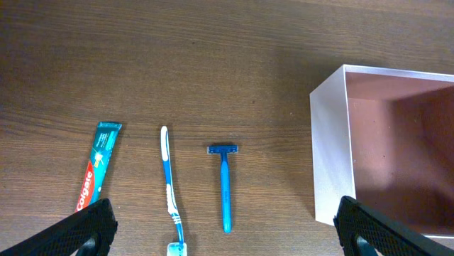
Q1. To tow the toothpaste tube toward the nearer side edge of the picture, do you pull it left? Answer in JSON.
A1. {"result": "yes"}

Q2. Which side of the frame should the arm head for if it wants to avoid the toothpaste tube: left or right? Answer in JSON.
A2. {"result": "right"}

